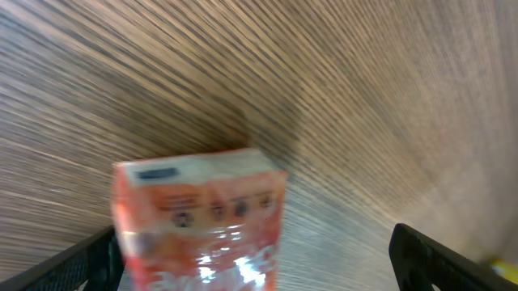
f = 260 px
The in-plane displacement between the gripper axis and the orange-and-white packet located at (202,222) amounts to 1.6 cm to the left and 1.8 cm up.
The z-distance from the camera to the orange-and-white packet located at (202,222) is 7.8 cm.
